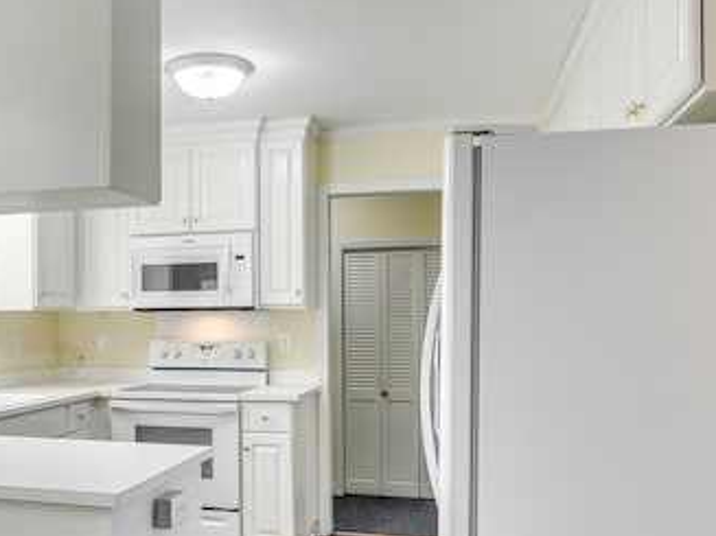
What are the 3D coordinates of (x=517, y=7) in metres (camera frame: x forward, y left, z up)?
(2.78, -0.54, 0.91)

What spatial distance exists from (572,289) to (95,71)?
1.15m

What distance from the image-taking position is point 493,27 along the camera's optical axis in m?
2.95

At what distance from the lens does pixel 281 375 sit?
439 centimetres

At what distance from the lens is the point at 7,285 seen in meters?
3.76

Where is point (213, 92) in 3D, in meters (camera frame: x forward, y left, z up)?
(3.04, 0.61, 0.73)

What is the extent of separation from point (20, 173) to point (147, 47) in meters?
0.47

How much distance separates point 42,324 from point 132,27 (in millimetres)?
3126

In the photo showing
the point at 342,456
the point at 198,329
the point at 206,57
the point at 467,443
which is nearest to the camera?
the point at 467,443

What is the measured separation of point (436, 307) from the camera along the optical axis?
1.87m

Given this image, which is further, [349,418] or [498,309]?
[349,418]

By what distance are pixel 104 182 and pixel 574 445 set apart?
3.82ft

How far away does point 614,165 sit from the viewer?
161 centimetres

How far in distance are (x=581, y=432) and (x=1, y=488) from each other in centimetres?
127

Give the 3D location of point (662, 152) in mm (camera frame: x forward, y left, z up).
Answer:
(1607, -593, 226)

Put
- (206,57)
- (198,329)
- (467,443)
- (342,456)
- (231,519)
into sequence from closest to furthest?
1. (467,443)
2. (206,57)
3. (231,519)
4. (198,329)
5. (342,456)

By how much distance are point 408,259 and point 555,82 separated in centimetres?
198

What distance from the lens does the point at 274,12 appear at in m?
2.66

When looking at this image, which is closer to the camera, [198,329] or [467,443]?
[467,443]

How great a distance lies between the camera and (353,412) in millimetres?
5460

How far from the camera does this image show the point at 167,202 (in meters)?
4.14

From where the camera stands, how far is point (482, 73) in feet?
11.5

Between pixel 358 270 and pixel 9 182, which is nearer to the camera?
pixel 9 182
